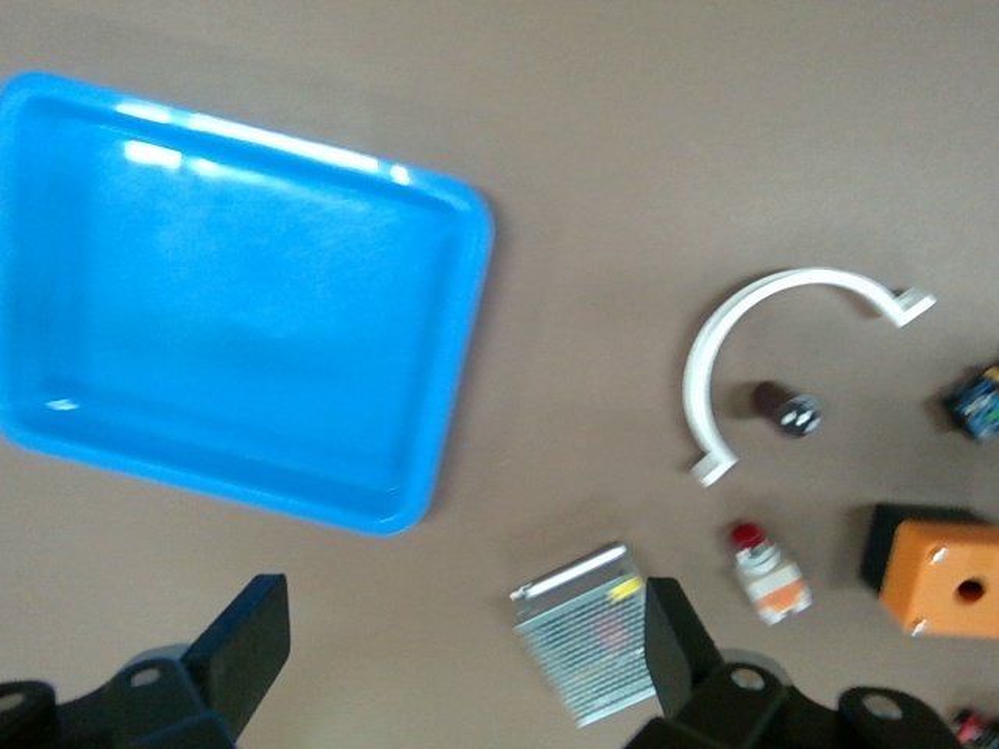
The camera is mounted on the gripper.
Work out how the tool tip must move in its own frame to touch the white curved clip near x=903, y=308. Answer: Right by 28.5 centimetres, up by 9.0 centimetres, forward by 26.0 centimetres.
